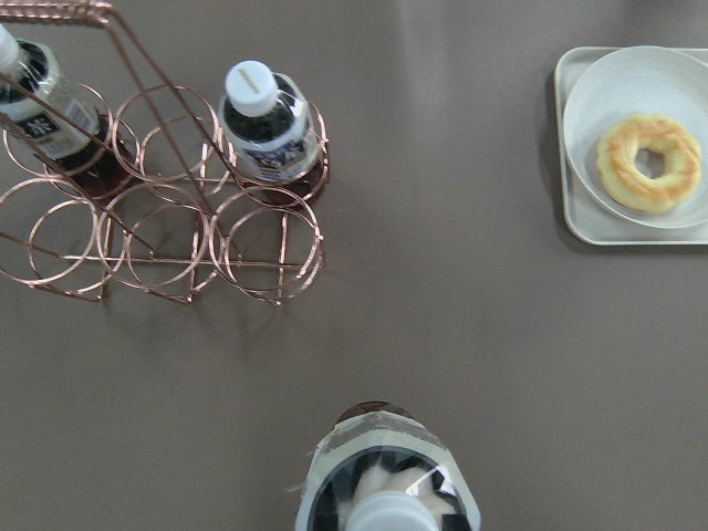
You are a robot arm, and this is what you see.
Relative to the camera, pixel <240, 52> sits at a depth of 554 mm.
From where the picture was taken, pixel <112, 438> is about 478 mm away.
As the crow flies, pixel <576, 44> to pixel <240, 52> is 370 mm.
